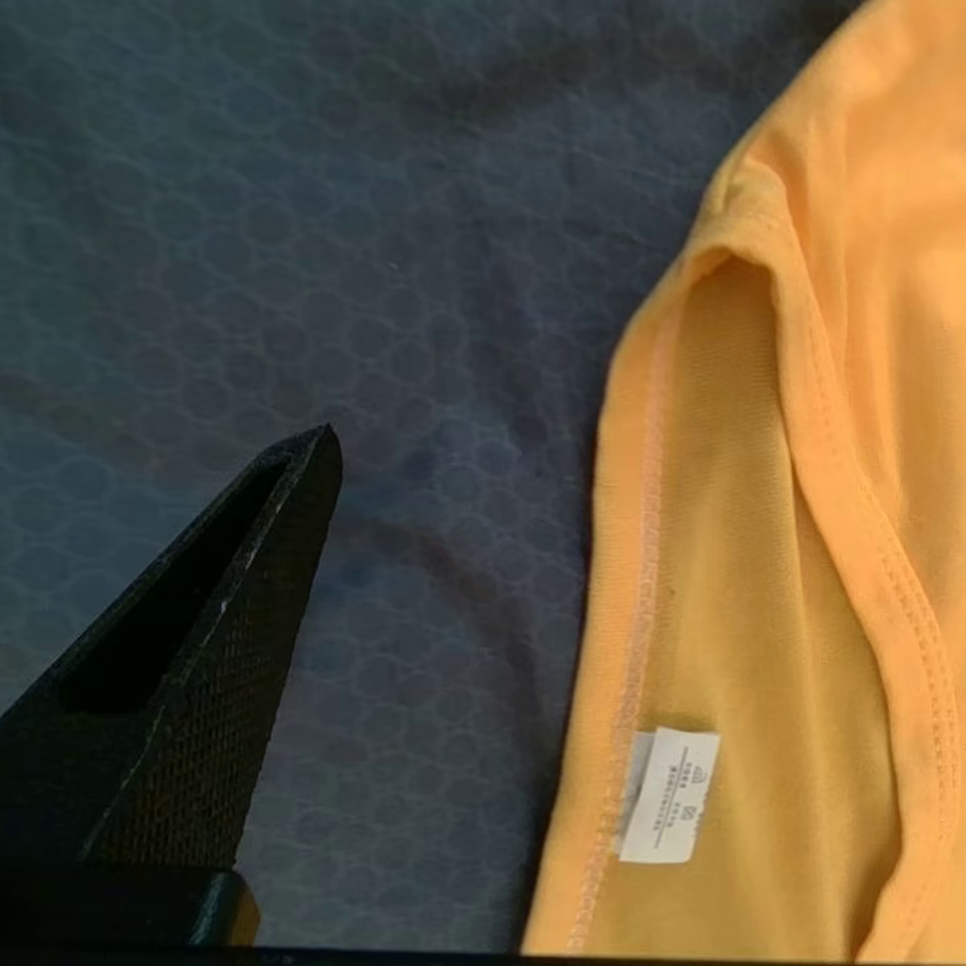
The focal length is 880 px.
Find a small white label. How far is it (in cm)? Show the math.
Pixel: (668, 793)
Edge pixels: (656, 862), (679, 730)
Apparent size = sqrt((679 - 656)^2 + (862 - 730)^2) = 134 px
Actual size ≈ 2.3 cm
Depth = focal length * actual size / apparent size = 880 * 2.3 / 134 = 15.1 cm
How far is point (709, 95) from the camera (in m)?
0.161
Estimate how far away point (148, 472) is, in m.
0.139
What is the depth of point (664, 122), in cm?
15.9
